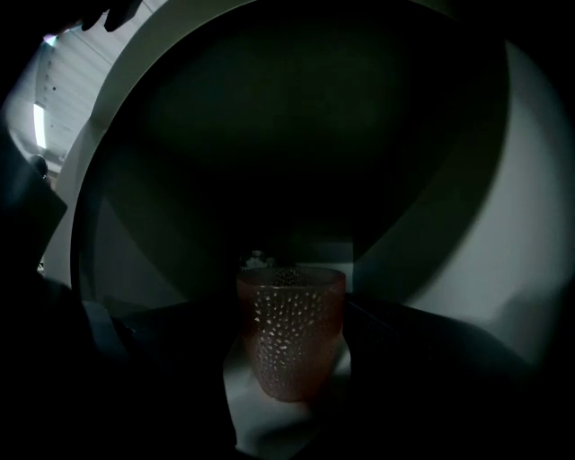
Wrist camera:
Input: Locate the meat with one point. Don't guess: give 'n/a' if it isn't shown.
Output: n/a
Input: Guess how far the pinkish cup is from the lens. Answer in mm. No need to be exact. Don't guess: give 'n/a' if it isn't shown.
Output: 59 mm
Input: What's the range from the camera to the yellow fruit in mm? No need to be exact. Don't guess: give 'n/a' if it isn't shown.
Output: n/a
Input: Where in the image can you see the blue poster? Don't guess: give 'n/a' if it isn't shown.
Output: n/a
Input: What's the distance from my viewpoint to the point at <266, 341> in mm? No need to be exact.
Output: 61 mm
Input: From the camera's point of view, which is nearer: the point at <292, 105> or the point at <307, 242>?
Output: The point at <292, 105>
